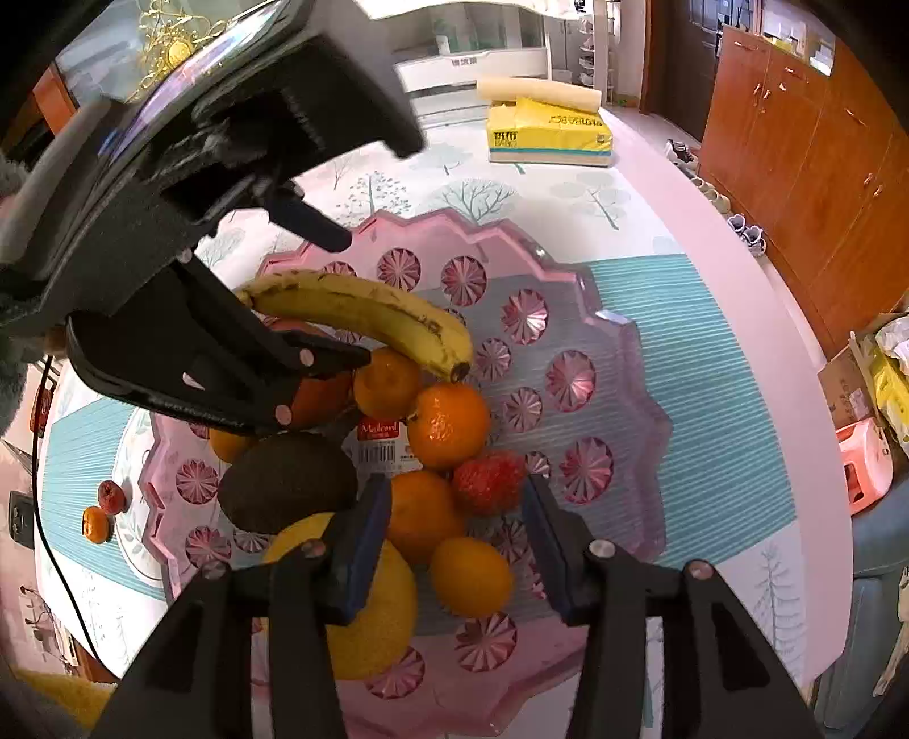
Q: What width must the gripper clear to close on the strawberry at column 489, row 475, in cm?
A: 3.2 cm
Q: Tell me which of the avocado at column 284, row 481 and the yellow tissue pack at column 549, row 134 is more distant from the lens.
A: The yellow tissue pack
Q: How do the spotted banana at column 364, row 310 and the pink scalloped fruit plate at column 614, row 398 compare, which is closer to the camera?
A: The pink scalloped fruit plate
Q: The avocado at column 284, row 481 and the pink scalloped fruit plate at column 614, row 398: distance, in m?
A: 0.152 m
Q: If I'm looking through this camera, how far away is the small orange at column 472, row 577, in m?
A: 0.116 m
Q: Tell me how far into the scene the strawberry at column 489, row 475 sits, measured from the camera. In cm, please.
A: 14.1 cm
